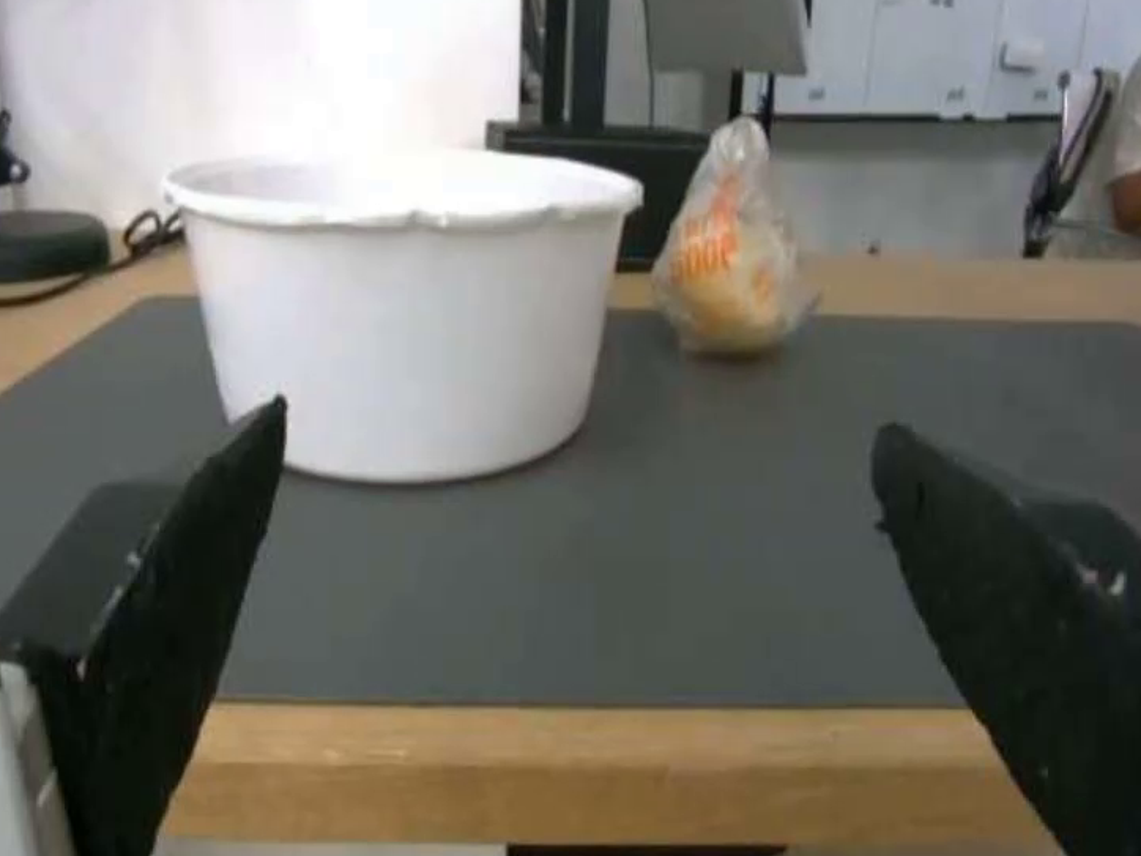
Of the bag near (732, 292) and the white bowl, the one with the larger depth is the bag.
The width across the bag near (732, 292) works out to 0.084 m.
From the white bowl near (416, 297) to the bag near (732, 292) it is 0.238 m.
